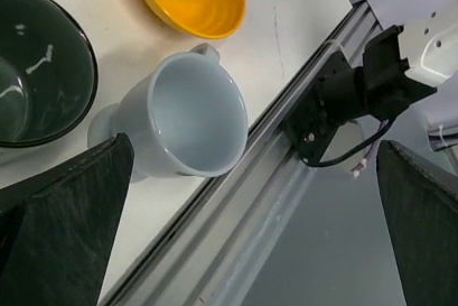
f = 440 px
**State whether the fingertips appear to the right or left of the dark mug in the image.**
right

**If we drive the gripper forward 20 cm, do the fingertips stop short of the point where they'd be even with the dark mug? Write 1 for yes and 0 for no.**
0

